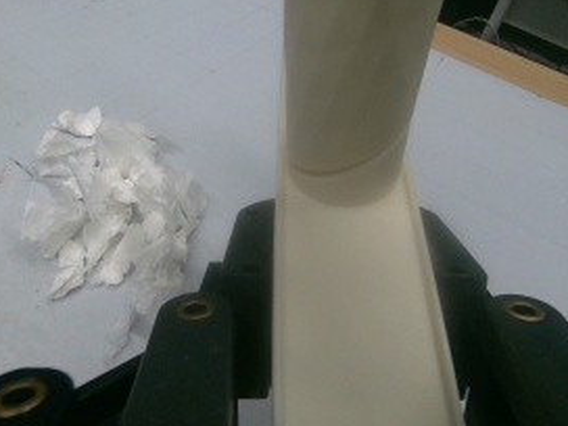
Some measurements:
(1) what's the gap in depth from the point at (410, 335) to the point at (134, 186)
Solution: 16.0 cm
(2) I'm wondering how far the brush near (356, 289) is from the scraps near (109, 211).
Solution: 17.2 cm
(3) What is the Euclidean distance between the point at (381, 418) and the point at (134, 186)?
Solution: 19.6 cm
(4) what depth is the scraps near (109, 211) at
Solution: 22.1 cm
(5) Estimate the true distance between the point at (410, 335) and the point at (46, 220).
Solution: 19.0 cm
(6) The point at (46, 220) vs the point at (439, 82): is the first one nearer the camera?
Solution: yes
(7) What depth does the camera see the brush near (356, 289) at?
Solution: 7.9 cm
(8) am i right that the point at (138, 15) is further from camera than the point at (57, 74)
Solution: yes
